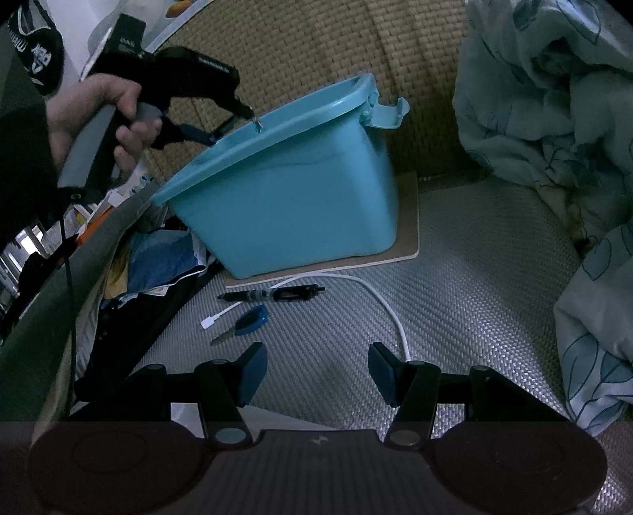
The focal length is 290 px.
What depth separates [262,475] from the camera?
44 millimetres

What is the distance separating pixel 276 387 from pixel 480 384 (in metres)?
0.176

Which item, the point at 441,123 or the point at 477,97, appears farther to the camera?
the point at 441,123

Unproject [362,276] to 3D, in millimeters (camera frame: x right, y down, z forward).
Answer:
(42, -5, 271)

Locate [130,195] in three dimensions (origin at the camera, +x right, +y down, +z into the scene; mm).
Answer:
(-450, -209, 584)

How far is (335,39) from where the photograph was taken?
0.304 metres

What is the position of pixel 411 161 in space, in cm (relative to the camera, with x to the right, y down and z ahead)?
(13.1, -16.8, 37.2)

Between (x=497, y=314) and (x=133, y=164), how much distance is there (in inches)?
12.12

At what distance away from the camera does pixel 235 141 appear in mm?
379

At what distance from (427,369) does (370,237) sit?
0.197 meters

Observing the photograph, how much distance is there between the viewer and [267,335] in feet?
0.886

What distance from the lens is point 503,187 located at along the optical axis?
9.63 inches

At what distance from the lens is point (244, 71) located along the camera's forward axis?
1.189ft

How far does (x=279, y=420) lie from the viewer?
0.178 meters

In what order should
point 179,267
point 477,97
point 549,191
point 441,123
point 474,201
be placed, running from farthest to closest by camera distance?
point 179,267, point 441,123, point 474,201, point 477,97, point 549,191

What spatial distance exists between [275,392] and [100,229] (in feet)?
1.569

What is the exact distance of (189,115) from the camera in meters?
0.432

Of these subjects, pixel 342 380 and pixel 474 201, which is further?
pixel 474 201

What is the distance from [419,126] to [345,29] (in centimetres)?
17.5

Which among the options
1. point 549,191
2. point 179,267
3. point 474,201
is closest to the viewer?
point 549,191

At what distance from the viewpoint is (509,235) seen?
21.8 centimetres

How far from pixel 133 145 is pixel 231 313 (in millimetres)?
205

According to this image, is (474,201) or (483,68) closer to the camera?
(483,68)
